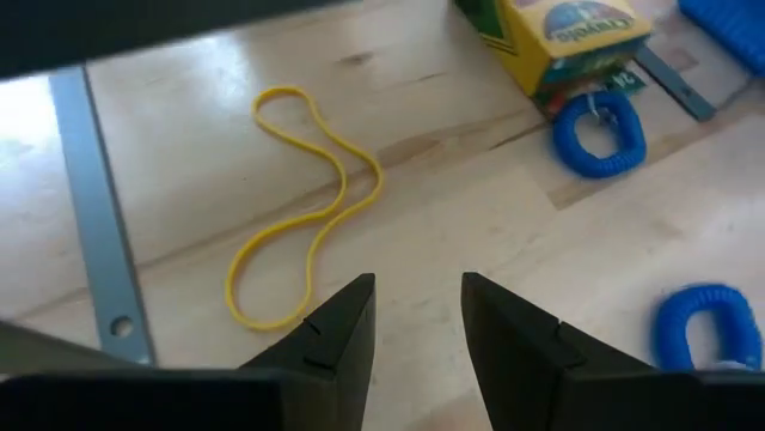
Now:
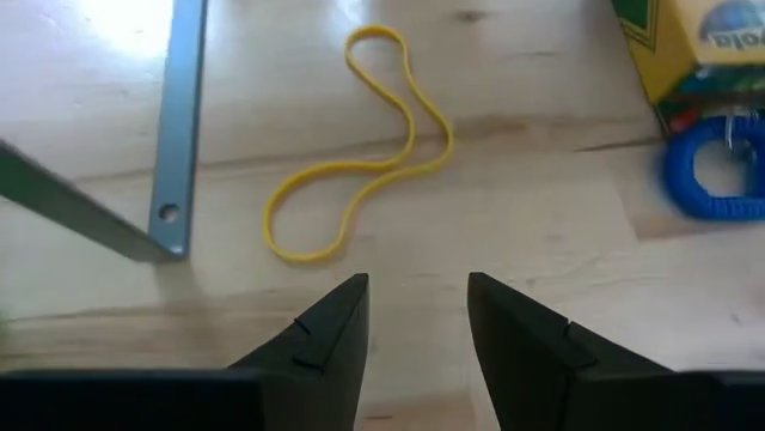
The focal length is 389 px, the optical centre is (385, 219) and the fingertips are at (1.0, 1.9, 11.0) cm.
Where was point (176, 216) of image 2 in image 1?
[131, 328]
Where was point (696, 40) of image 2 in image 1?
[544, 40]
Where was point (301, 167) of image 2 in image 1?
[248, 236]
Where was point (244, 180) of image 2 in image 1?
[192, 266]
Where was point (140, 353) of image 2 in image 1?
out of view
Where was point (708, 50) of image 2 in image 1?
[555, 46]
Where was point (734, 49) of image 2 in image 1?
[573, 42]
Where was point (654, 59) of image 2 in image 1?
[519, 61]
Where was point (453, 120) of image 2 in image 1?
[376, 153]
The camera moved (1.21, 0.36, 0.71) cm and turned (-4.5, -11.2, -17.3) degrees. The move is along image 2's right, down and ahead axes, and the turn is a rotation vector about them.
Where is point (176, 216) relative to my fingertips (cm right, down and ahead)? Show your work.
Match in image 1: (131, 328)
Lens distortion: small
With the camera's turn undone = (131, 328) rotated by (4.5, 11.2, 17.3) degrees = (216, 226)
Disparity in x = 216 − 176 = 40 px
Pixels from centre = 216 − 385 = -169 px
Depth = (focal length × move right − pixels from centre × move ahead) / disparity = (389 × 1.21 − (-169) × 0.71) / 40 = (470.69 − (-119.99)) / 40 = 590.68 / 40 = 14.8 cm
Right of the camera = (x − centre x) × depth / focal length = (176 − 385) × 14.8 / 389 = -8.0 cm
Down from the camera = (y − centre y) × depth / focal length = (216 − 219) × 14.8 / 389 = -0.1 cm
Offset = (right, down, depth) − fingertips = (-8.0, -0.1, 14.8) − (1.0, 1.9, 11.0) = (-9.0, -2.0, 3.8) cm
Between the fingers? no
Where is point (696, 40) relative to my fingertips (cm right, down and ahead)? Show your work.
Match in image 1: (544, 40)
Lens distortion: small
With the camera's turn undone = (544, 40) rotated by (4.5, 11.2, 17.3) degrees = (711, 55)
Disparity in x = 711 − 696 = 15 px
Pixels from centre = 711 − 385 = 326 px
Depth = (focal length × move right − pixels from centre × move ahead) / disparity = (389 × 1.21 − 326 × 0.71) / 15 = (470.69 − 231.46) / 15 = 239.23 / 15 = 15.9 cm
Right of the camera ≈ 12.9 cm
Down from the camera ≈ -7.5 cm
Offset = (right, down, depth) − fingertips = (12.9, -7.5, 15.9) − (1.0, 1.9, 11.0) = (11.9, -9.4, 4.9) cm
Between the fingers? no
